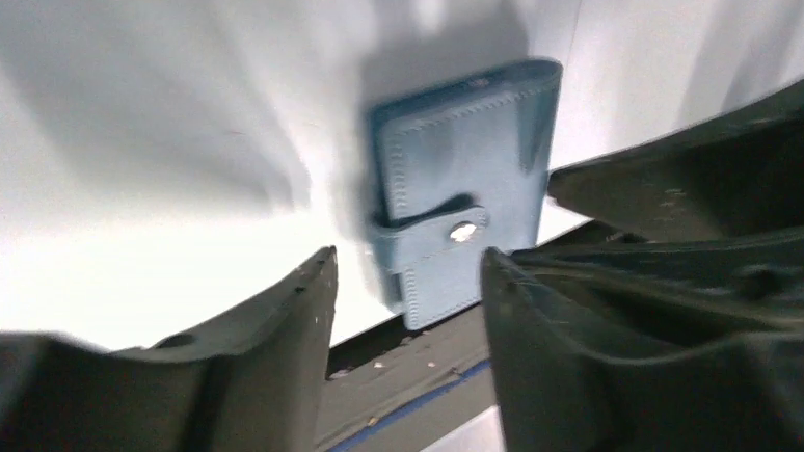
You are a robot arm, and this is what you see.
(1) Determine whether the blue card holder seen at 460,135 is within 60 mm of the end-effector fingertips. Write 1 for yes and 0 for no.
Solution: 1
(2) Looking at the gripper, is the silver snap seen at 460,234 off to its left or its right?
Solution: Right.
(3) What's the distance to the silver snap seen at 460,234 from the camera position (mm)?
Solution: Approx. 175 mm.
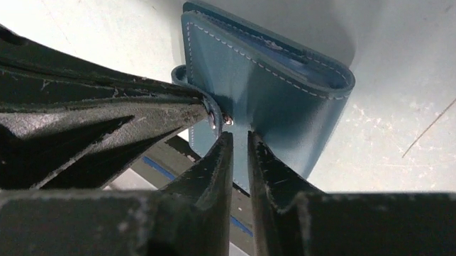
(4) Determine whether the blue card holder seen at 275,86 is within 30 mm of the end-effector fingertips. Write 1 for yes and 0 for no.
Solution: 0
